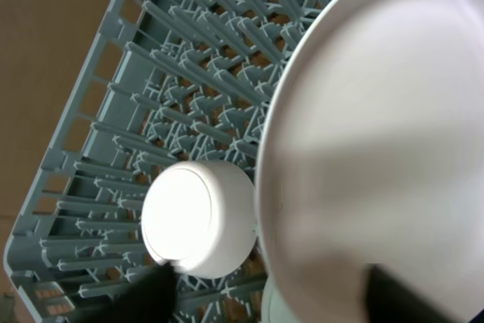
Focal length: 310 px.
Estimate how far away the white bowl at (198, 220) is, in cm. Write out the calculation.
Physical size ≈ 10.0 cm
Edge pixels: (198, 162), (198, 276)
Size in the image = 276 - 162 = 114 px
Distance = focal length * physical size / size in the image = 310 * 10.0 / 114 = 27.2 cm
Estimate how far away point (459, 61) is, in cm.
15.9
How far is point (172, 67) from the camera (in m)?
0.402
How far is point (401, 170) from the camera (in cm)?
17.2
